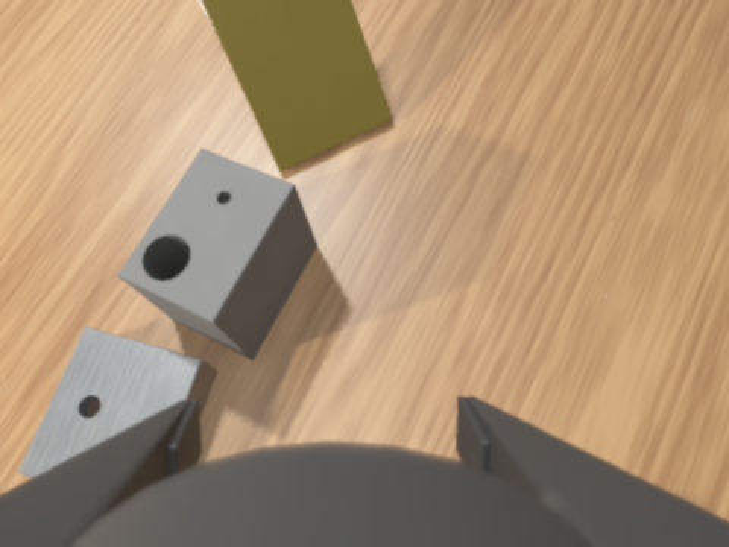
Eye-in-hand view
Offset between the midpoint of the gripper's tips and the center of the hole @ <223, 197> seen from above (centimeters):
11.9
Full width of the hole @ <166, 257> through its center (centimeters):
2.1
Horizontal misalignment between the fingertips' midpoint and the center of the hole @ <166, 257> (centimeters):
11.1
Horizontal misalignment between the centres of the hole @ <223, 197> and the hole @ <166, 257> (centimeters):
3.6
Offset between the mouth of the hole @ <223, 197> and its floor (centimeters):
0.8
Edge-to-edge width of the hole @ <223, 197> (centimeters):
0.7
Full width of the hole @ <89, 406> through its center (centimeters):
1.1
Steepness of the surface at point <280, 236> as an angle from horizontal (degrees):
90
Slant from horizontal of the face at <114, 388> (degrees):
0
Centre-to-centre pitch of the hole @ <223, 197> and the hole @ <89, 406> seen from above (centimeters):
10.8
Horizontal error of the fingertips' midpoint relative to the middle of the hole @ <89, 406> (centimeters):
12.7
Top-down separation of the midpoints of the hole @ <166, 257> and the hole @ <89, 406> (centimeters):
7.2
